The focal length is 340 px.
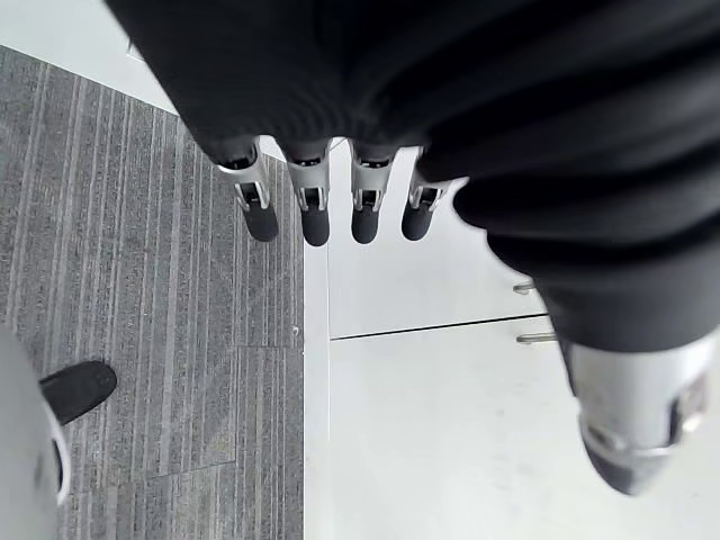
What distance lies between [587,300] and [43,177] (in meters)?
0.698

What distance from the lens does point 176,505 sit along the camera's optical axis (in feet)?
1.784

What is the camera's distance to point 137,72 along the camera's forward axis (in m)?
0.563

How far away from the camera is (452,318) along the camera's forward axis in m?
0.506

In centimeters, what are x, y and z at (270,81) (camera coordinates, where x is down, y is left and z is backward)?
(-3.3, 1.7, -5.8)

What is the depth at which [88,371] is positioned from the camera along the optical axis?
1.613 feet

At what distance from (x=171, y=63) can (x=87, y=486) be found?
0.648 metres

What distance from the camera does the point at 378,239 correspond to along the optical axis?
0.640m

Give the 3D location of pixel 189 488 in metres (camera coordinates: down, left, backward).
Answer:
(0.351, 0.299, -0.561)

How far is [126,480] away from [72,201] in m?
0.431

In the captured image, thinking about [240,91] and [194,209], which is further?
[194,209]

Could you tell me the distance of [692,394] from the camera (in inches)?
2.75

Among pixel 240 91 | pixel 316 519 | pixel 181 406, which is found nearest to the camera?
pixel 240 91

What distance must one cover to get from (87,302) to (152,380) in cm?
15.5

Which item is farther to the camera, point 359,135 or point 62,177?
point 62,177

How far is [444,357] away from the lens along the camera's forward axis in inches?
20.05

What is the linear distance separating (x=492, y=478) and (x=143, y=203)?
69.3 centimetres

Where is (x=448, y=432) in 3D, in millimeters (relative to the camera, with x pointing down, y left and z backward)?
(225, -114, -492)

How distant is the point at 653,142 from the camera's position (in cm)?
4.4

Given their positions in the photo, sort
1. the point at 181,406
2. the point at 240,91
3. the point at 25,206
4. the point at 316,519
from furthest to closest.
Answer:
1. the point at 316,519
2. the point at 181,406
3. the point at 25,206
4. the point at 240,91

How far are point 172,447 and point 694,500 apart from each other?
670 mm

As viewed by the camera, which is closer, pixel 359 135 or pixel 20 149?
pixel 359 135

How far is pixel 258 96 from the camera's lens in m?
0.061
